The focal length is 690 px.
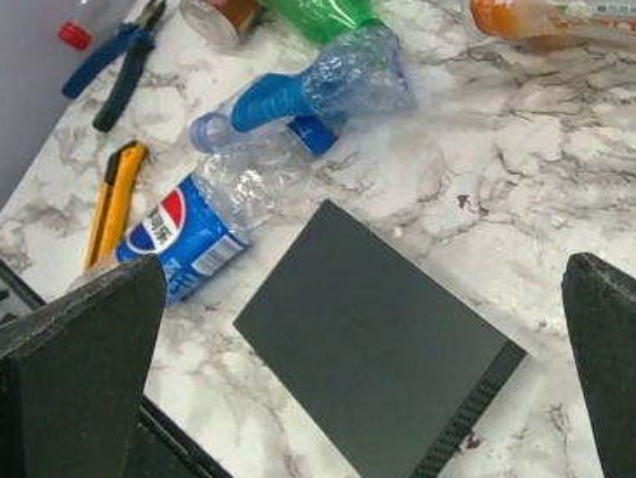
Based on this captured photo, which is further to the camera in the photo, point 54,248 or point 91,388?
point 54,248

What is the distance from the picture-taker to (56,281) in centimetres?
63.2

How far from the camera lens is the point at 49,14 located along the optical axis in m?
0.754

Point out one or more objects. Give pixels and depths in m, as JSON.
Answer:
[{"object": "yellow knife", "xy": [114, 206], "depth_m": 0.597}]

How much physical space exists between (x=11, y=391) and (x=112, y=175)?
1.756 feet

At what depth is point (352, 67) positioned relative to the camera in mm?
412

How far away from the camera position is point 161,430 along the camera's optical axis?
18.91 inches

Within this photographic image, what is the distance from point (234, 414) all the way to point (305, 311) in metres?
0.090

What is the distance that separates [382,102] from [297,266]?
0.382 feet

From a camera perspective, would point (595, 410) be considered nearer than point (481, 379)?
Yes

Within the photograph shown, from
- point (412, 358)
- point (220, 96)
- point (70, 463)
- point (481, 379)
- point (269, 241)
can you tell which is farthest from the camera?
point (220, 96)

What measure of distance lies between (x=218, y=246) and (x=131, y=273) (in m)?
0.335

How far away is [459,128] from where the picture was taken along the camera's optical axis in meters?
0.422

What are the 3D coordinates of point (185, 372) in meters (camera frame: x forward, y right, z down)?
(0.488, -0.090, 0.090)

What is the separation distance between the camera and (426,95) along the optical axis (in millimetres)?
449

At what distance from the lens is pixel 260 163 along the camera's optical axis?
479mm

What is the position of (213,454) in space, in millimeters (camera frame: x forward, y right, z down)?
(445, -64, 133)

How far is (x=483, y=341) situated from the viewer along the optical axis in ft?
1.093
